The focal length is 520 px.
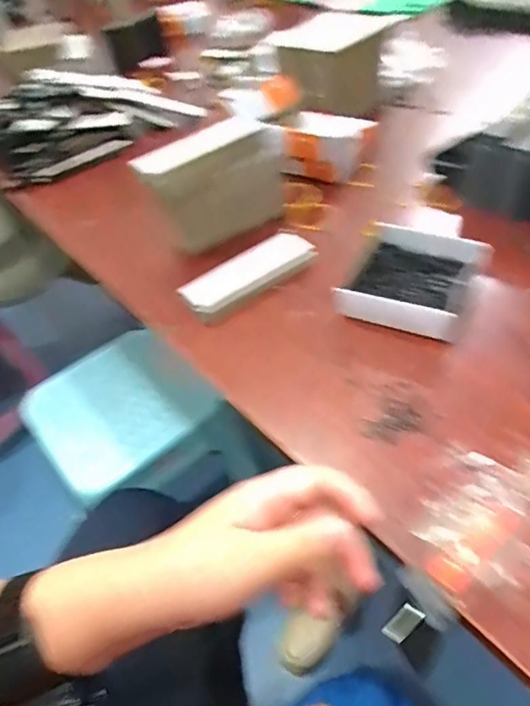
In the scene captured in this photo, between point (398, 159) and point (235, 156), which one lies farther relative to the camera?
point (398, 159)

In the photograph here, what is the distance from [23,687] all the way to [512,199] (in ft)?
1.812

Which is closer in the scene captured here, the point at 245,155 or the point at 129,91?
the point at 245,155

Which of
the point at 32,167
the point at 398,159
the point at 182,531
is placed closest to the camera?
the point at 182,531

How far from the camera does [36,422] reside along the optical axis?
0.905 meters

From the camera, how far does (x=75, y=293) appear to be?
57.73 inches

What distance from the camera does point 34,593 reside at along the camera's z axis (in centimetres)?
28.6

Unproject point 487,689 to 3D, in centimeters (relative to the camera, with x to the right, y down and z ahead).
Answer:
(36.5, 55.1, 85.7)

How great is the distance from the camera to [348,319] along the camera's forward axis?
448 millimetres

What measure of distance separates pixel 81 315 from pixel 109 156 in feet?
3.004

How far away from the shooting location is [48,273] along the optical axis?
3.754 feet

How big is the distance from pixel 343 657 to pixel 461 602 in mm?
746

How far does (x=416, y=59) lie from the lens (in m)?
0.728

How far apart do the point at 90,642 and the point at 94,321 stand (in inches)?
56.42

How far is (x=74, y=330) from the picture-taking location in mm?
1618

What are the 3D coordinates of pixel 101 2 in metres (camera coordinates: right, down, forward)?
(-0.332, -0.714, 1.068)

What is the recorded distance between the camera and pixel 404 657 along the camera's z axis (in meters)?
0.920

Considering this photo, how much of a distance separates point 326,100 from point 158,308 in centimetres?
41.1

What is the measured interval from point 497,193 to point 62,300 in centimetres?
125.5

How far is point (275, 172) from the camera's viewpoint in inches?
22.18

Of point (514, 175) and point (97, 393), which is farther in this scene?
point (97, 393)

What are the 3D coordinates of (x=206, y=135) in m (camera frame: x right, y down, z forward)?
(-0.058, -0.215, 0.517)

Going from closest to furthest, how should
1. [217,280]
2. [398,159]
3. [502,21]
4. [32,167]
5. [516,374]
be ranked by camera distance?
[516,374] → [217,280] → [398,159] → [32,167] → [502,21]
